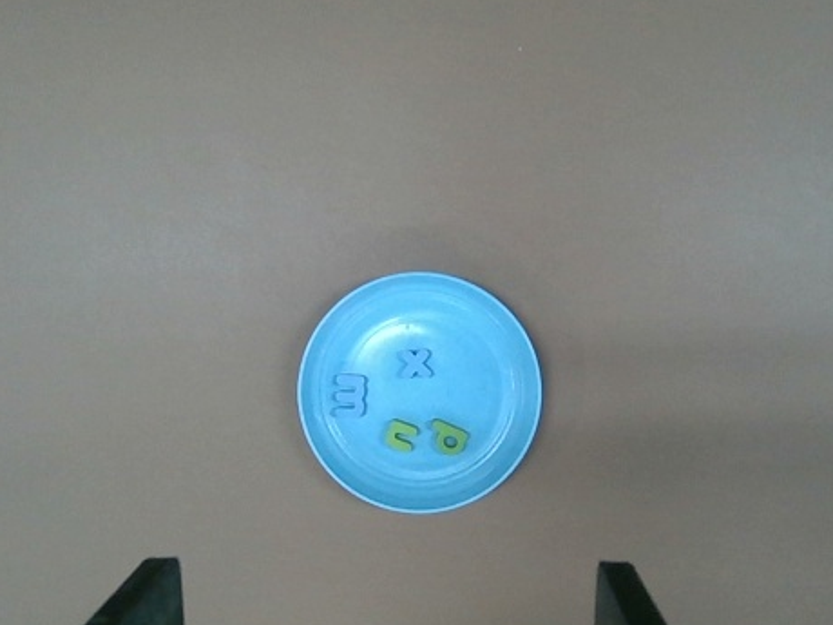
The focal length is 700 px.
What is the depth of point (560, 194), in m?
0.589
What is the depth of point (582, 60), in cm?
58.2
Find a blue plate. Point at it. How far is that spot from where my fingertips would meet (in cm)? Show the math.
Where the fingertips would meet: at (389, 601), depth ≈ 16.4 cm
Blue plate: at (421, 368), depth ≈ 59.5 cm
Forward = object depth - fingertip depth = 59.5 - 16.4 = 43.1 cm
Right of the fingertips ≈ 0.0 cm
Down from the fingertips ≈ -3.4 cm
Total distance = √(forward² + right² + down²) = √(43.1² + 0.0² + (-3.4)²) = 43.2 cm
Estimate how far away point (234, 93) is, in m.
0.583
